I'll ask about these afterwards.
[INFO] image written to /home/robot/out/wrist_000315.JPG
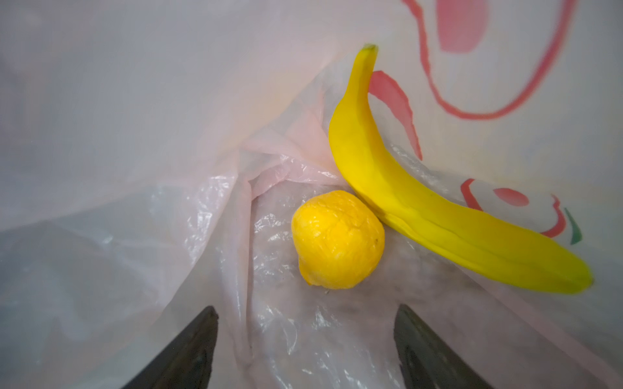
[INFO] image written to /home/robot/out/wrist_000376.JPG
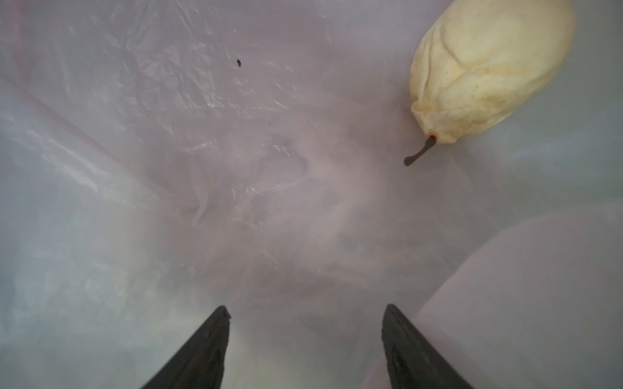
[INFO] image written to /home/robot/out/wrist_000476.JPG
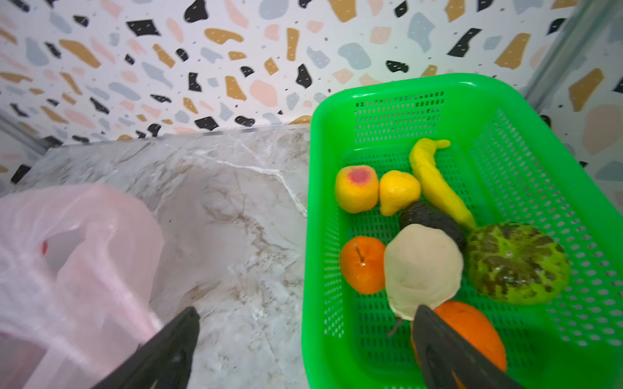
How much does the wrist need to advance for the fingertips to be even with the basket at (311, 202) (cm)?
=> Looking down the gripper's axis, the fingertips are behind the basket at (311, 202) by 14.7 centimetres.
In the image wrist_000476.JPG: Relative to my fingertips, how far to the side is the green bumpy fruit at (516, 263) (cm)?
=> Measured left/right from the fingertips, the green bumpy fruit at (516, 263) sits 19.0 centimetres right.
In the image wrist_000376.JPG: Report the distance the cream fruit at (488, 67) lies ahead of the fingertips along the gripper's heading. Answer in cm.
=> For the fingertips to be even with the cream fruit at (488, 67), the arm must advance 4.9 centimetres.
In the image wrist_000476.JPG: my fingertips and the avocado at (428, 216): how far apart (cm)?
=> The gap from the gripper tips to the avocado at (428, 216) is around 21.1 centimetres.
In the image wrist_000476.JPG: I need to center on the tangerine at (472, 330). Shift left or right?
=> To center on the tangerine at (472, 330), the arm must translate right.
